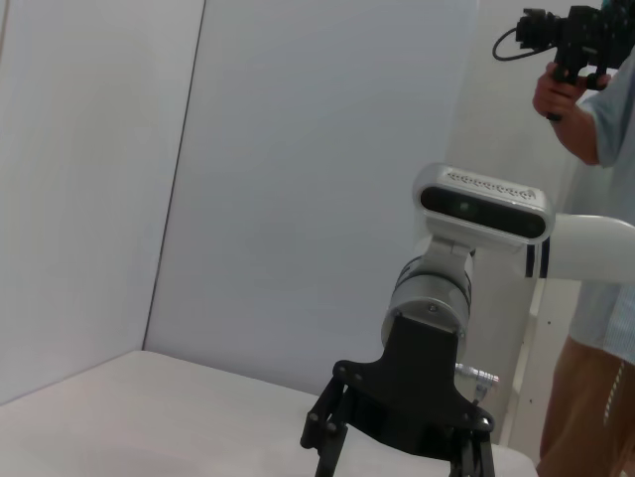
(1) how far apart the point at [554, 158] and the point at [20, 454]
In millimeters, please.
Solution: 1836 millimeters
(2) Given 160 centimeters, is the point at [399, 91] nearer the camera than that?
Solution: Yes
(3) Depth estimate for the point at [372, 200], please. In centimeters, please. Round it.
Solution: 90 centimeters
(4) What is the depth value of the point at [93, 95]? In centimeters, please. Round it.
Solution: 69 centimeters
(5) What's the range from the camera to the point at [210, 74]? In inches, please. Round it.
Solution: 36 inches
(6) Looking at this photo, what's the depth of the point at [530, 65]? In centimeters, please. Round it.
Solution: 199 centimeters
